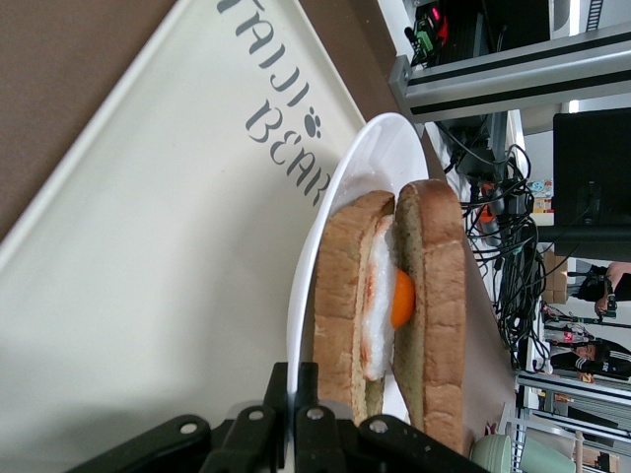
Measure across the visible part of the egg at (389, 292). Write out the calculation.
Physical size ≈ 7.0 cm
Edges: (381, 378), (394, 245)
Size in pixels = √((394 − 381)² + (378 − 245)²) = 134 px
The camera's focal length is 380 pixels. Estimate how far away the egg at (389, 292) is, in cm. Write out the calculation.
Distance from the camera = focal length × physical size ÷ size in pixels = 380 × 7.0 ÷ 134 = 19.9 cm
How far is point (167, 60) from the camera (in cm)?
16.3
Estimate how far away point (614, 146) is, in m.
0.728
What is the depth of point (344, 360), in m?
0.158
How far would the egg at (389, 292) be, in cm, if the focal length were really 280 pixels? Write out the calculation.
Distance from the camera = focal length × physical size ÷ size in pixels = 280 × 7.0 ÷ 134 = 14.6 cm
